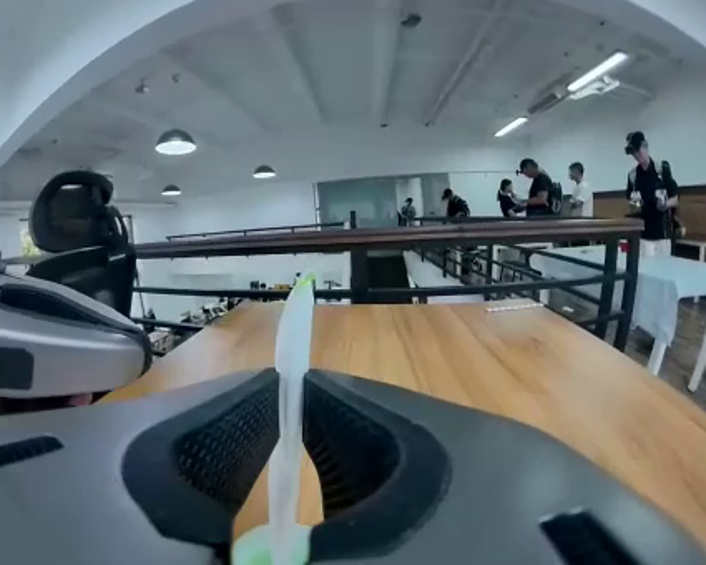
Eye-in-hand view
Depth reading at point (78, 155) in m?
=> 3.13 meters
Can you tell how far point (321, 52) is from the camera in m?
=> 2.81 meters
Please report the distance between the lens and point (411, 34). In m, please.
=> 2.58 meters
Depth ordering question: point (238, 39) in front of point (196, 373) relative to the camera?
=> no
